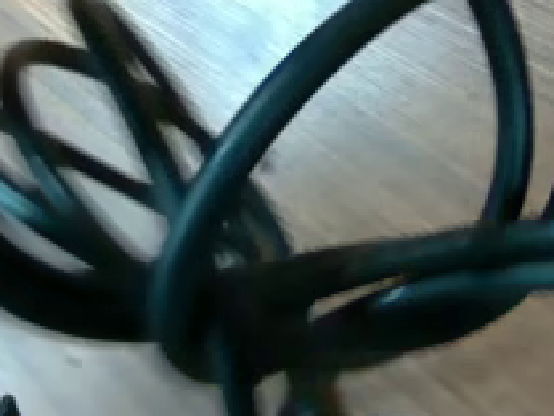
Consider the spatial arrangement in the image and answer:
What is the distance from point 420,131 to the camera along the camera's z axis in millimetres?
337

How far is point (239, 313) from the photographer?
0.375ft

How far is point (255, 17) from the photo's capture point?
0.374m

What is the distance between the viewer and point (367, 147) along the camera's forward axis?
344 mm

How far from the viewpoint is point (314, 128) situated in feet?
1.162

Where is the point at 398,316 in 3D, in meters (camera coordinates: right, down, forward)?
(0.016, 0.014, 0.119)

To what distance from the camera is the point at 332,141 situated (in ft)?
1.149

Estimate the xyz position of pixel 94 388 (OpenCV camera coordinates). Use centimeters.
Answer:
(-7.9, 7.7, 37.1)

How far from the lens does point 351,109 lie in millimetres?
349

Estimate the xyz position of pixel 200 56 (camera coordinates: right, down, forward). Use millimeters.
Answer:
(-35, -68, 382)

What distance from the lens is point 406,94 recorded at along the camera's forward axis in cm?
34.2

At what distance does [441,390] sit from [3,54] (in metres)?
0.255

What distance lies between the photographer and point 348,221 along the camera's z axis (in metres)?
0.342

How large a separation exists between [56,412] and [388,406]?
0.147m
